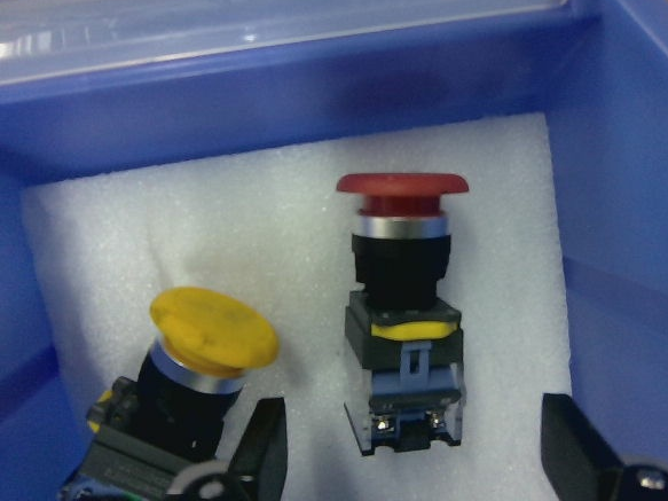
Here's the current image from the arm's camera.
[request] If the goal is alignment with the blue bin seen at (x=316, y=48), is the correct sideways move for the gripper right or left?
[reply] left
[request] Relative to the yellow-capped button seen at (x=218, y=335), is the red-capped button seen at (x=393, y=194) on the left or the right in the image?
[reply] right
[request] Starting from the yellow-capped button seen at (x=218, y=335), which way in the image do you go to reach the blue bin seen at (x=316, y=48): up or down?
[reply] up
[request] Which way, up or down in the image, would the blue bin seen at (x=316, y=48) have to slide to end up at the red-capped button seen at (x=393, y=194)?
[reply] down
